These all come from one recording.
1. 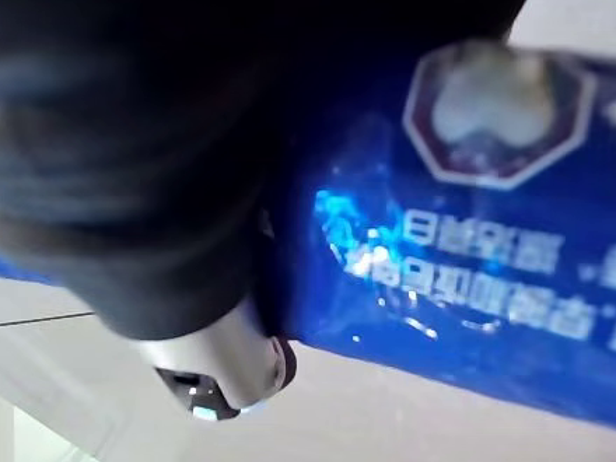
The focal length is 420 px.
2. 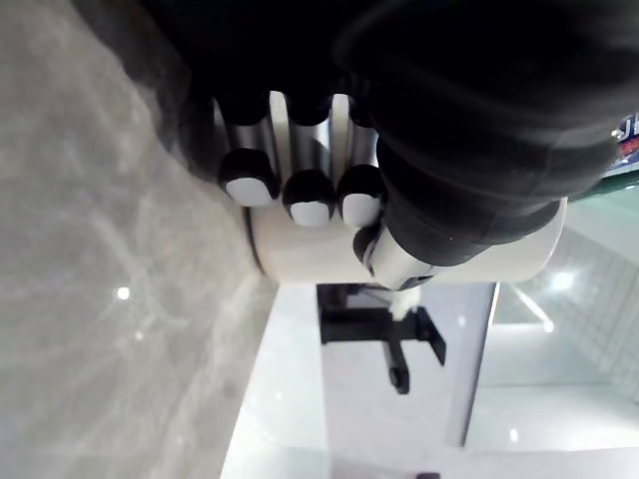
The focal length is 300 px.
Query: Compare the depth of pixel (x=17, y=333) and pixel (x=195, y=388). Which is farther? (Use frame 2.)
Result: Pixel (x=195, y=388).
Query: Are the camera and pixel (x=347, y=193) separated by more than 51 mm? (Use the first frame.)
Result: Yep.
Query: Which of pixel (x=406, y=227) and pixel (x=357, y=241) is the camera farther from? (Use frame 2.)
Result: Pixel (x=357, y=241).
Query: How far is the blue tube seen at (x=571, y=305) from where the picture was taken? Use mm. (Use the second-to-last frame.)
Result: 59 mm.
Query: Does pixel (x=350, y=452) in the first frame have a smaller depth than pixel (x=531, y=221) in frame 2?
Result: Nope.
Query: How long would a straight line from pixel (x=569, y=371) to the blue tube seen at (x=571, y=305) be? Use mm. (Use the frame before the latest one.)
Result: 11 mm.
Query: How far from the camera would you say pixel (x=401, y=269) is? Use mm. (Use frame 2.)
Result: 104 mm.
